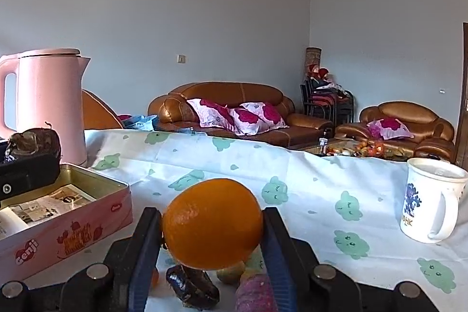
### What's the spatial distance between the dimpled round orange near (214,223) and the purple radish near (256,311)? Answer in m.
Approximately 0.115 m

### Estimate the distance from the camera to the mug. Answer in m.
Approximately 0.277 m

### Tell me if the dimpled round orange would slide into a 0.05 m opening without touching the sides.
Yes

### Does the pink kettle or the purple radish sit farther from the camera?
The pink kettle

